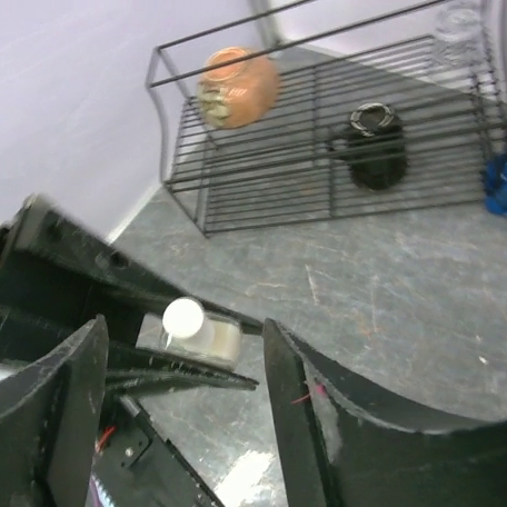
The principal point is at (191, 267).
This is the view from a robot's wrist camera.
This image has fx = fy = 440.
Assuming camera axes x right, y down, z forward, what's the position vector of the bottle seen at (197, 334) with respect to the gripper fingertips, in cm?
(0.4, 0.5, 2.1)
